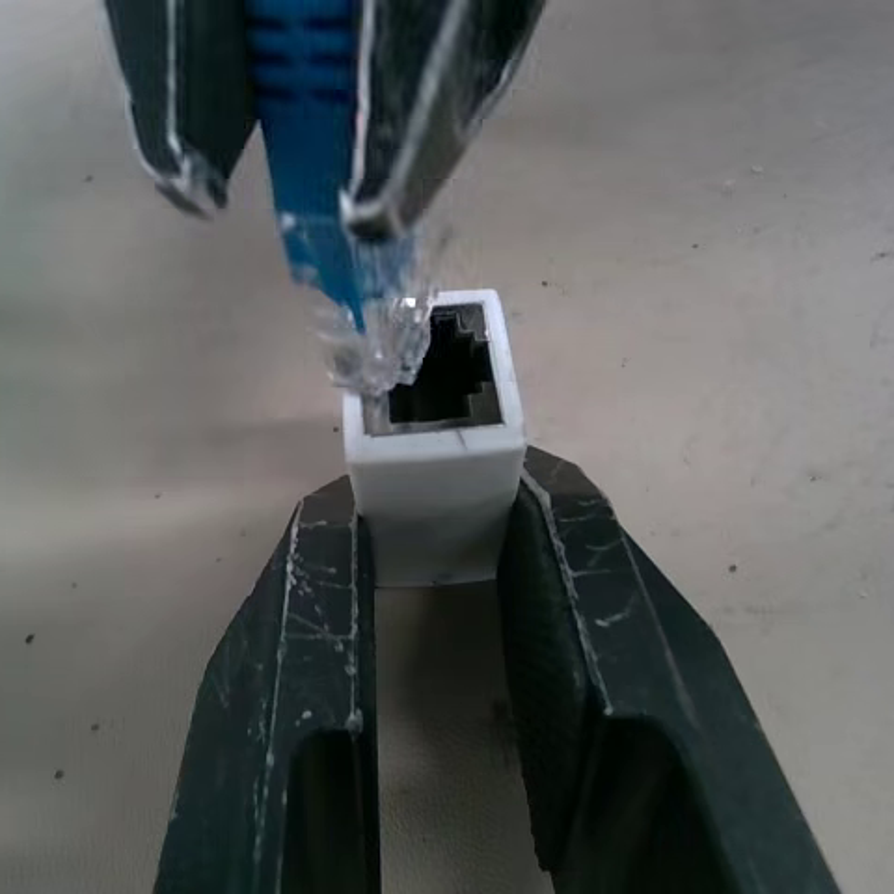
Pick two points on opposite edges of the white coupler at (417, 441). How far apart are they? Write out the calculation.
Actual size ≈ 1.8 cm
Endpoints: (345, 450), (525, 428)
Apparent size = √((525 − 345)² + (450 − 428)²) = 181 px
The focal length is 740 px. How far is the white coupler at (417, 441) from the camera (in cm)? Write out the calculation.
Distance from the camera = focal length × actual size / apparent size = 740 × 1.8 / 181 = 7.4 cm
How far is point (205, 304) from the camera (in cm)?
12.6
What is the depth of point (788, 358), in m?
0.110
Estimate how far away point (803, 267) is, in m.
0.118
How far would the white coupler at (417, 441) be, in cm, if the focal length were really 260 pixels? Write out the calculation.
Distance from the camera = focal length × actual size / apparent size = 260 × 1.8 / 181 = 2.6 cm
